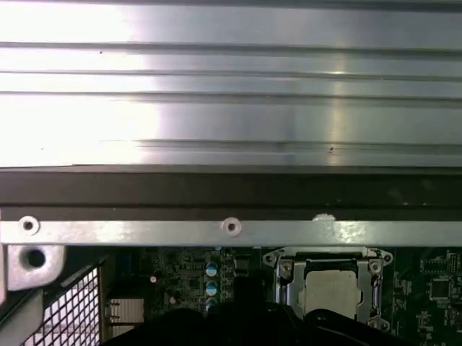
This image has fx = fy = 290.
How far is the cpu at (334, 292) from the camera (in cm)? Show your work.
Physical span ≈ 4.4 cm
Endpoints: (304, 289), (360, 295)
Span in the image = √((360 - 304)² + (295 - 289)²) = 56 px
Depth = focal length × physical span / span in the image = 290 × 4.4 / 56 = 22.8 cm
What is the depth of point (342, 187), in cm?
7.0
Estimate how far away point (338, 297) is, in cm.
22.0
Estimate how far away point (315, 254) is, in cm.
22.2
